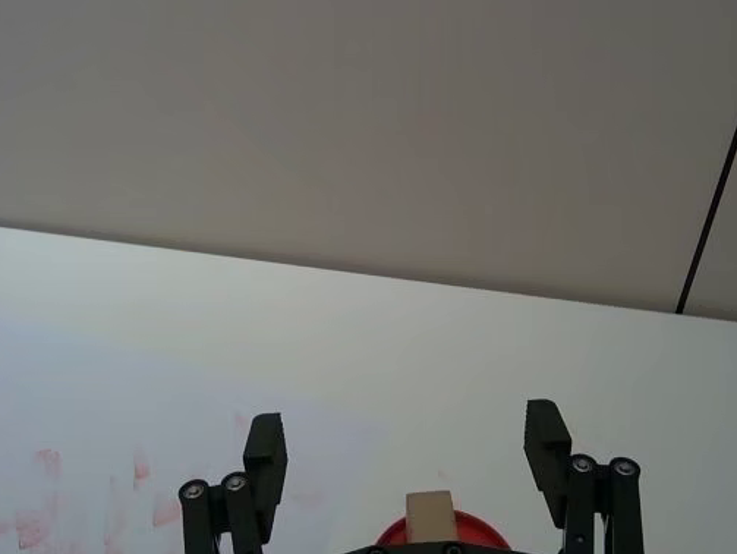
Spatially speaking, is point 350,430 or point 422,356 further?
point 422,356

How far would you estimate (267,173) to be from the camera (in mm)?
437

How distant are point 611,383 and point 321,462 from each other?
173 mm

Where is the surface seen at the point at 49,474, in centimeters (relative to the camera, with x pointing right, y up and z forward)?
(-16.3, -10.1, 29.8)

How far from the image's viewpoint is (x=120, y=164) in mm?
470

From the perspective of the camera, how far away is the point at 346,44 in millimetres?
367

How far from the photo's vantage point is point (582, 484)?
142 millimetres

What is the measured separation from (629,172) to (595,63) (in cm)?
7.3

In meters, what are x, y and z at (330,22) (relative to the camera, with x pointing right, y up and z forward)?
(-0.024, 0.160, 0.362)

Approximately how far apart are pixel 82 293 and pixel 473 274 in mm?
287

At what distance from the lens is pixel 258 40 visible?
15.00 inches

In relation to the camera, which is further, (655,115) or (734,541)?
(655,115)

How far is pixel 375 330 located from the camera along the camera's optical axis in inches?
14.89

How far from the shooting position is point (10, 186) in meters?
0.514

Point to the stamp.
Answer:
[428,513]

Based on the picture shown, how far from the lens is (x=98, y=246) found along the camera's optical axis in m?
0.478

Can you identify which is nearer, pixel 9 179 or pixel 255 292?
pixel 255 292

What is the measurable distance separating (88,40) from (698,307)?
0.473m
